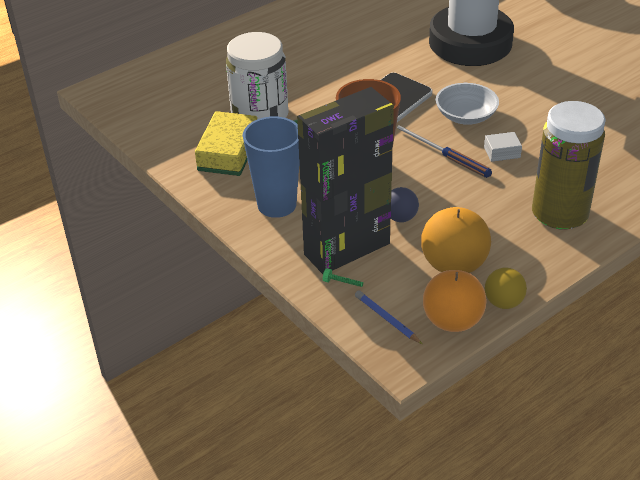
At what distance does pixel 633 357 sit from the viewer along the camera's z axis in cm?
188.2

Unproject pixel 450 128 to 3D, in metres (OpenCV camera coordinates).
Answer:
(0.165, -0.141, 1.311)

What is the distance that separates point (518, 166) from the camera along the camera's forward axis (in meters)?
1.251

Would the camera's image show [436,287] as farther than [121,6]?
No

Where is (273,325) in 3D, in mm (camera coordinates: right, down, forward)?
(-88, 162, 1963)

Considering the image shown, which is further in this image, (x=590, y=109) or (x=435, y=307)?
(x=590, y=109)

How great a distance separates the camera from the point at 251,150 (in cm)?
112.6

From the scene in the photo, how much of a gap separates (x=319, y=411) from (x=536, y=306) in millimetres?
799

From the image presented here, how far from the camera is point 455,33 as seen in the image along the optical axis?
4.633ft

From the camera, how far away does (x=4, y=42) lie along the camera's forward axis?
2.740 meters

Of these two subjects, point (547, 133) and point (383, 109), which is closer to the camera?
point (383, 109)

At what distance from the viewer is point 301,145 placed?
3.401ft

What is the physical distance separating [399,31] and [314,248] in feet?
1.639

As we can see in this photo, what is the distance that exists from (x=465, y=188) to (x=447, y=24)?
0.315m

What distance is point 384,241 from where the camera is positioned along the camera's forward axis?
3.759ft

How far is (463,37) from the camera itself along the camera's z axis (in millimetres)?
1404

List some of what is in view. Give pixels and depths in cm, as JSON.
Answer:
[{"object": "screwdriver", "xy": [455, 156], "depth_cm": 125.1}, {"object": "bolt", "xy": [330, 276], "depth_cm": 110.7}]

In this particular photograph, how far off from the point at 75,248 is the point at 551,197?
0.828 m
